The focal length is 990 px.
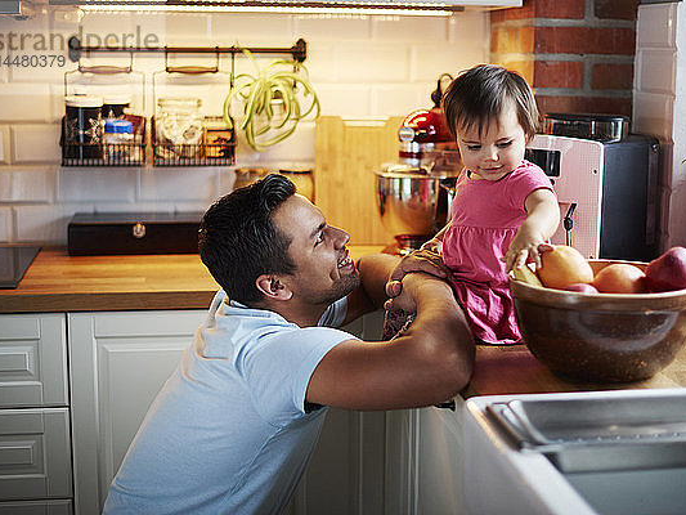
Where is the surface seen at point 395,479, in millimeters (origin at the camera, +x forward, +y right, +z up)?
(2059, 110, -464)

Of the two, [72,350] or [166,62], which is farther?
[166,62]

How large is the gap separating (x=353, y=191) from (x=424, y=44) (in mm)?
470

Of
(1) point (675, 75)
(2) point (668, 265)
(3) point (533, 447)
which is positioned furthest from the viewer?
(1) point (675, 75)

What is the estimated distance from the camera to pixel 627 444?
122 centimetres

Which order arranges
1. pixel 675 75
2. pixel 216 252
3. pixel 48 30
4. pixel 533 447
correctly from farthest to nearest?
1. pixel 48 30
2. pixel 675 75
3. pixel 216 252
4. pixel 533 447

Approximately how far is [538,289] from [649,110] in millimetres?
1110

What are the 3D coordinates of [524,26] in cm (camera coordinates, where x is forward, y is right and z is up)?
(252, 47, 59)

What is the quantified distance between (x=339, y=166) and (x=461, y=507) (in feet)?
4.64

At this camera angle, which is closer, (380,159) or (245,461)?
(245,461)

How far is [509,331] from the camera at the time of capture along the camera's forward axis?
1.73 meters

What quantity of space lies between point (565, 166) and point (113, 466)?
126 centimetres

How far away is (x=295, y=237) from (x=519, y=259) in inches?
16.9

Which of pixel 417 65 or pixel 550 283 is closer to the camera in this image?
pixel 550 283

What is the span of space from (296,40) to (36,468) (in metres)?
1.33

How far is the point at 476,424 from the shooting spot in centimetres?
127

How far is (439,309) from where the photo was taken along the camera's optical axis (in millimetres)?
1587

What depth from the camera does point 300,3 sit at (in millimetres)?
2365

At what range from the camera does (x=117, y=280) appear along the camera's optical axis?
2372 millimetres

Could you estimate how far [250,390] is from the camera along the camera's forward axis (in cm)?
159

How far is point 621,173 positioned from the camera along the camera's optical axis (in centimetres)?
213

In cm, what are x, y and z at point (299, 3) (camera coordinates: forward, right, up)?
(237, -10, 61)

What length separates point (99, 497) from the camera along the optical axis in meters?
2.36
